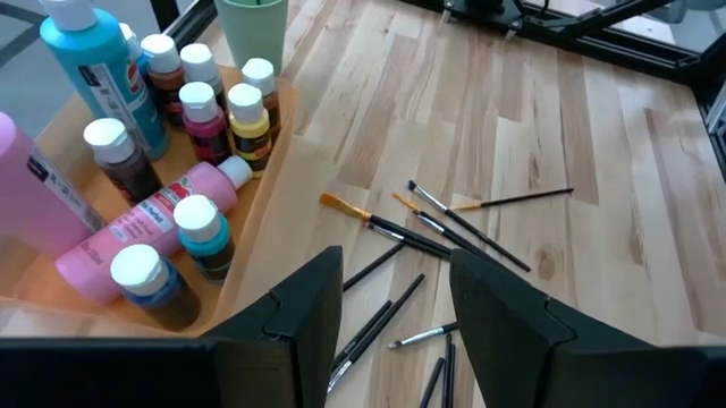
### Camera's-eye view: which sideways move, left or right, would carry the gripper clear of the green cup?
right

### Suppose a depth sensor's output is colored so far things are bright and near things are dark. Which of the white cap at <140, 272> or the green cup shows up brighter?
the green cup

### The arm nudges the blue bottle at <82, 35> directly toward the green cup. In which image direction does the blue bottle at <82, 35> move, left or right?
right

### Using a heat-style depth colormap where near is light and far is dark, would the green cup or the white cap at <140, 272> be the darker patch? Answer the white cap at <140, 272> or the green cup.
the green cup

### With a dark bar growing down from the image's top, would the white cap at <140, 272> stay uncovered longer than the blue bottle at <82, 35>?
yes

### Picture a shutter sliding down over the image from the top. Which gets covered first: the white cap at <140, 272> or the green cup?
the green cup

